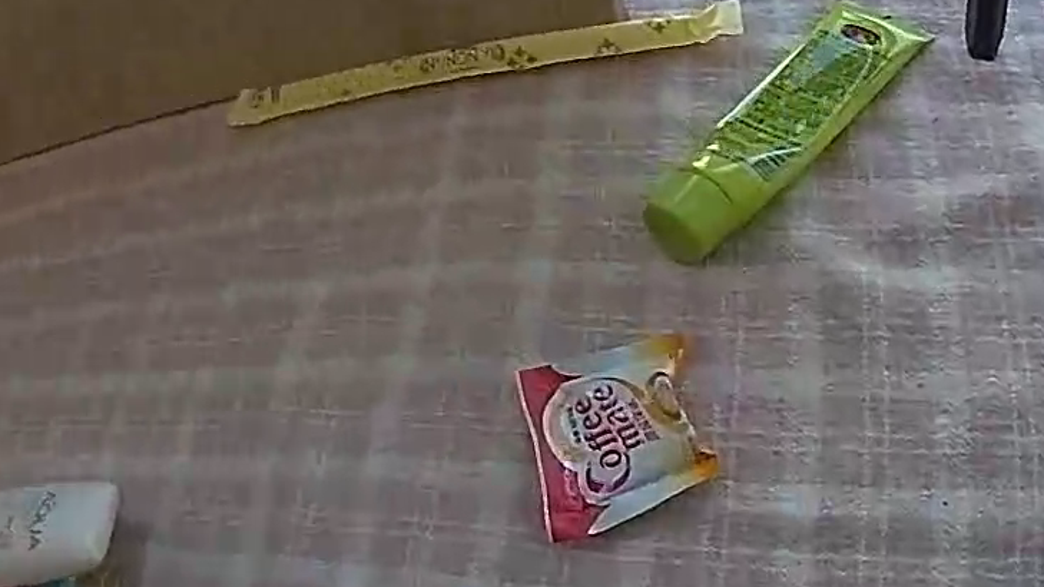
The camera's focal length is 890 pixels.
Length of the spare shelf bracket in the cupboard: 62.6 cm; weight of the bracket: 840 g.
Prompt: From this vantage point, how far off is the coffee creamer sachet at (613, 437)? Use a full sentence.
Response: As far as I can tell, the coffee creamer sachet at (613, 437) is 28 centimetres from the camera.

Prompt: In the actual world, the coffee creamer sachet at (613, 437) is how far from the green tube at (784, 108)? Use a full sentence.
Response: The actual distance between the coffee creamer sachet at (613, 437) and the green tube at (784, 108) is close to 14 centimetres.

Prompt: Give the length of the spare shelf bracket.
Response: 62.6 cm

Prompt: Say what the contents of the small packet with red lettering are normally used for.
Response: They are normally added to coffee to make it creamy.

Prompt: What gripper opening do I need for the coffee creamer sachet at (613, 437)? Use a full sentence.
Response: The estimated width of the coffee creamer sachet at (613, 437) is 5 centimetres.

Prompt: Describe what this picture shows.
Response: A green squeeze tube, a Coffee-mate sachet, a long thin yellow packet and part of a white container lie on a pale checked cloth, with a brown surface at the top left.

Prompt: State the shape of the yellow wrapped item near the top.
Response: It is a long, thin, narrow strip.

